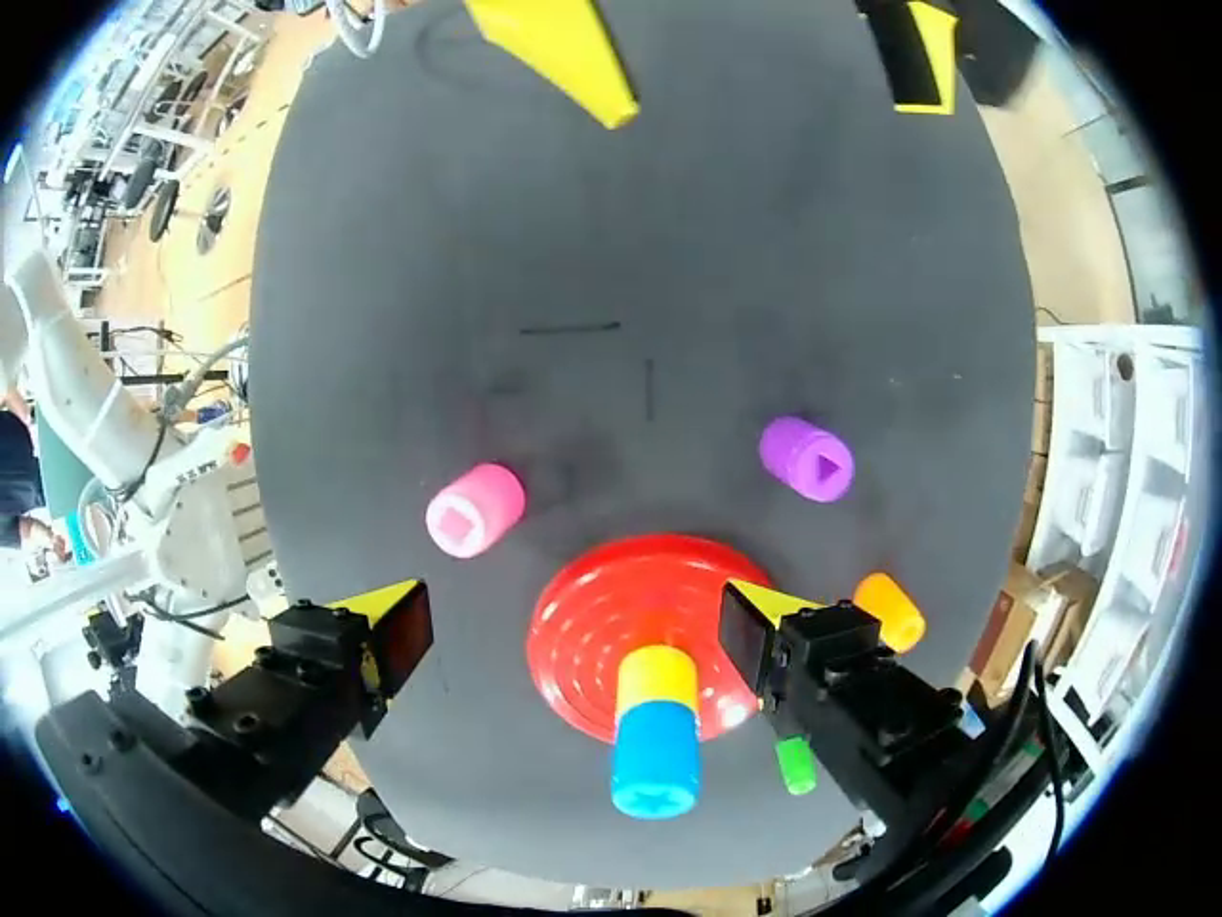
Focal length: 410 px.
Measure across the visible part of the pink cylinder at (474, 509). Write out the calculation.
True span ≈ 3.7 cm
Endpoints: (452, 483), (499, 538)
Apparent span = √((499 − 452)² + (538 − 483)²) = 72 px
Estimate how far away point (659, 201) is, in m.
0.193
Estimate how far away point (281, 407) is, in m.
0.263
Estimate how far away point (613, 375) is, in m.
0.217
